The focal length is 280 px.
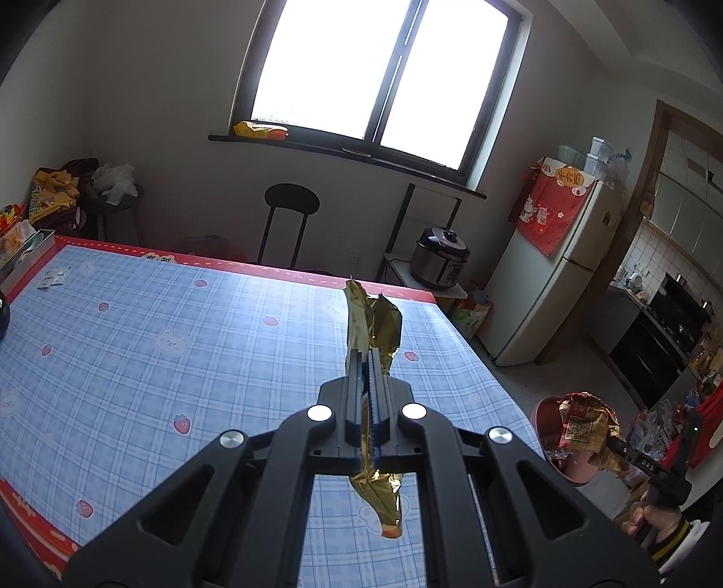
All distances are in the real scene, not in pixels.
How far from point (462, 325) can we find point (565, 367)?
1.258 metres

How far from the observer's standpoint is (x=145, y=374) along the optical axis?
1.011 ft

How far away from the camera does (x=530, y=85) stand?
1143 millimetres

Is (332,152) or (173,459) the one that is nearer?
(173,459)

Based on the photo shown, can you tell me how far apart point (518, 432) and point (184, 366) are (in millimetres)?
546

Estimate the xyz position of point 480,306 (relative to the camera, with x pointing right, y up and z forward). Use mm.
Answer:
(771, -108, 1697)

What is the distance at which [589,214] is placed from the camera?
3.529ft

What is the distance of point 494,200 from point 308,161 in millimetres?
1181

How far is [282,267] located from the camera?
1.486 metres

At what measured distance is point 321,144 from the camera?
49.73 inches

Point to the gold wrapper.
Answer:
(374, 326)

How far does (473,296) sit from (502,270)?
269mm

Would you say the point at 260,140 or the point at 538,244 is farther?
the point at 538,244

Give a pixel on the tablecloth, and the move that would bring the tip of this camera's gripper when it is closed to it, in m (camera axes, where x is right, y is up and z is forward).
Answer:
(181, 353), offset (-0.284, -0.065, 0.234)

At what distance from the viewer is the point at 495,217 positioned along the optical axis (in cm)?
168.0

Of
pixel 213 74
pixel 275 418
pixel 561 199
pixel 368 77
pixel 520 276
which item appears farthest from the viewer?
pixel 520 276

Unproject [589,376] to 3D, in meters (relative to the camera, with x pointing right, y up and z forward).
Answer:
(2.171, -0.823, 1.900)

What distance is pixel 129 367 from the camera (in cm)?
30.1

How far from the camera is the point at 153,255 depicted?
52.8cm
